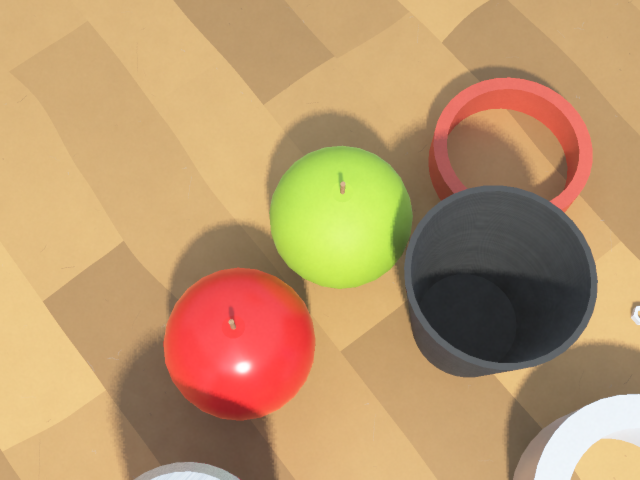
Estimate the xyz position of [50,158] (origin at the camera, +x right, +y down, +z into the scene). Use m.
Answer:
(-0.163, -0.049, 0.492)

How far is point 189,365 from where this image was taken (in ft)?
1.272

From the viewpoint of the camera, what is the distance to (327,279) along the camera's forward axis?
16.64 inches

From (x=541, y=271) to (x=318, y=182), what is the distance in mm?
122

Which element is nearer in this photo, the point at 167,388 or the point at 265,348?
the point at 265,348

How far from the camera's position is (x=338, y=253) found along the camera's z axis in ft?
1.340

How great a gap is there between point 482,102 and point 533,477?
222mm

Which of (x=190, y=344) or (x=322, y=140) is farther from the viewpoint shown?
(x=322, y=140)

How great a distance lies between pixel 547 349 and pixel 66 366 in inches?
10.11

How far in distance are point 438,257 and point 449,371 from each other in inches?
2.40

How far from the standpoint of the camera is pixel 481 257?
0.444 metres

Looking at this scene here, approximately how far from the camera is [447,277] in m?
0.463

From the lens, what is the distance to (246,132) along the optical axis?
0.498m

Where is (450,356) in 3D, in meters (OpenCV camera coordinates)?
(0.059, 0.053, 0.369)

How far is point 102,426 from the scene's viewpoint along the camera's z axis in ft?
1.441

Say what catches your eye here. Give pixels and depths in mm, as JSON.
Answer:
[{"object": "cup", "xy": [497, 282], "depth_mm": 458}]

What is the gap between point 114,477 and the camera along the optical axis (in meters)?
0.430

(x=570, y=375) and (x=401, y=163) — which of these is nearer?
(x=570, y=375)
